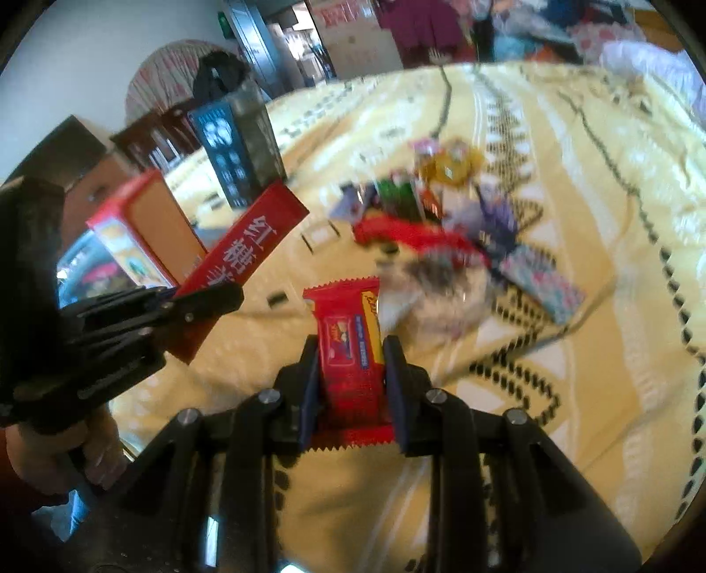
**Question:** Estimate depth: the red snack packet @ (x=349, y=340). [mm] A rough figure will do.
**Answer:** 106 mm

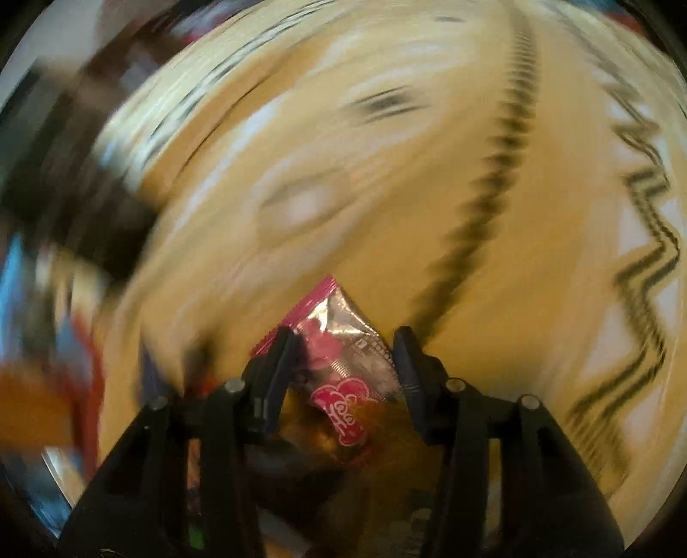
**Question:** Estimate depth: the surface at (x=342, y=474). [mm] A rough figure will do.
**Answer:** 86 mm

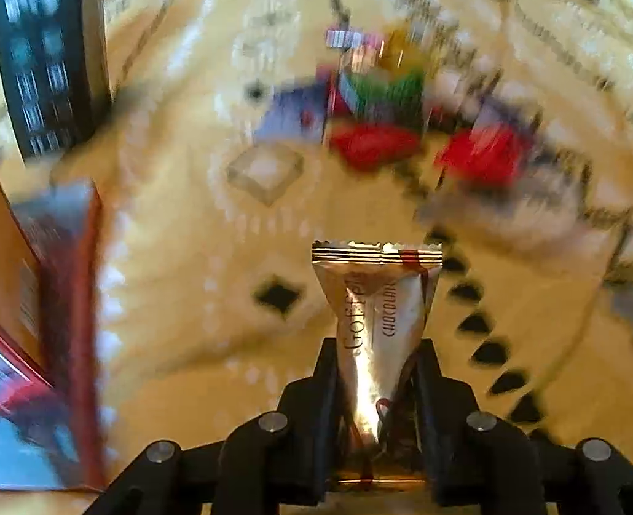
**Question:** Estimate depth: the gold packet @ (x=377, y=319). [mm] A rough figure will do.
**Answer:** 105 mm

